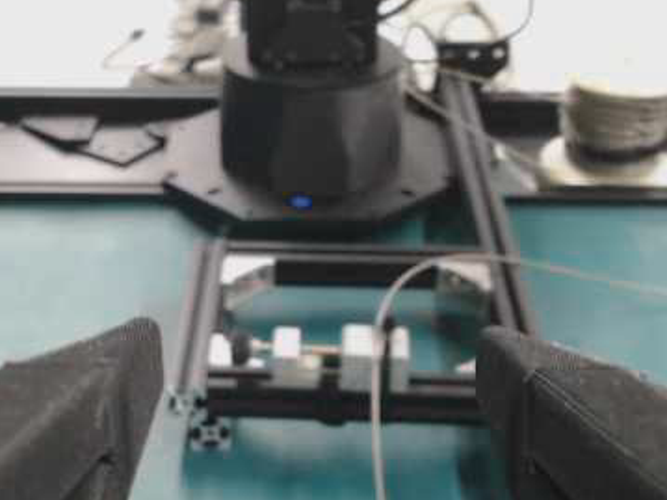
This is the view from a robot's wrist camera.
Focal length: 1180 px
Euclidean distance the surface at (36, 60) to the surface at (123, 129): 177 mm
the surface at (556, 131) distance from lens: 899 mm
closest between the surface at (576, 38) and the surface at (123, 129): the surface at (123, 129)
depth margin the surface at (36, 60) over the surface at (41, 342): 375 mm
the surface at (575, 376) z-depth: 135 mm
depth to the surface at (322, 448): 579 mm
